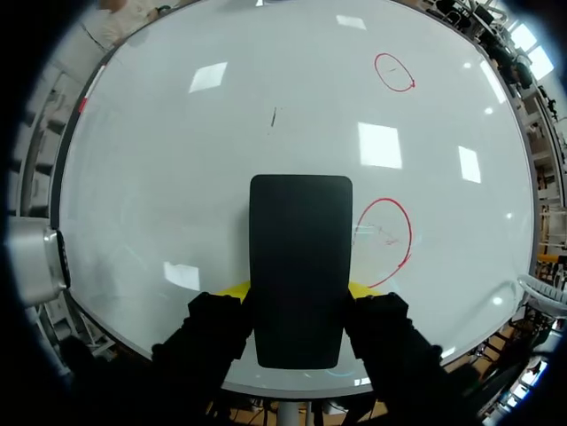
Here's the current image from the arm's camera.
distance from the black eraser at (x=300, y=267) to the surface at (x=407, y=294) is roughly 99 millimetres
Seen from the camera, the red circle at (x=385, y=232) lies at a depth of 118 millimetres.
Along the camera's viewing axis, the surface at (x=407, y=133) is 120 millimetres out.
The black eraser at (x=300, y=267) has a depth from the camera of 83 millimetres.
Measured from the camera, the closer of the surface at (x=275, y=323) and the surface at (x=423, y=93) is the surface at (x=275, y=323).
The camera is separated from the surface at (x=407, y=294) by 116 millimetres.
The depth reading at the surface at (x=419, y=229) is 117 millimetres.
